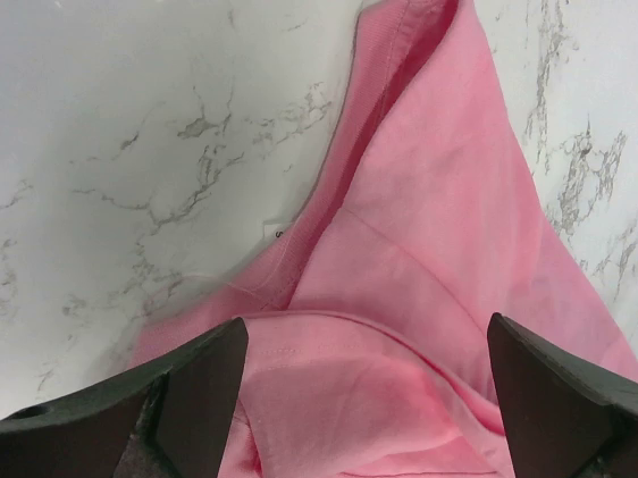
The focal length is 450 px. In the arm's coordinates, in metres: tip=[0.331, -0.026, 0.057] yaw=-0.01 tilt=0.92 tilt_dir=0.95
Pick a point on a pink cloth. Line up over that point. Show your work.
Pink cloth: pixel (367, 436)
Spot straight below the gripper: (322, 313)
Error right in the image ≈ 0.011 m
Error up in the image ≈ -0.050 m
Image right, in the arm's axes = (cos(yaw), sin(yaw)) = (cos(-0.01), sin(-0.01)) = (1.000, -0.010)
Image up, in the arm's axes = (-sin(yaw), cos(yaw)) = (0.010, 1.000)
Move = error right × image right + error up × image up = 0.011 × (1.000, -0.010) + (-0.050) × (0.010, 1.000) = (0.010, -0.050) m
Goal = tip + move = (0.331, -0.026) + (0.010, -0.050) = (0.341, -0.076) m
Length of the move = √(0.010² + (-0.050)²) = 0.051 m
Lined up to begin with (within 0.02 m)? 0.051 ≥ 0.02, so no
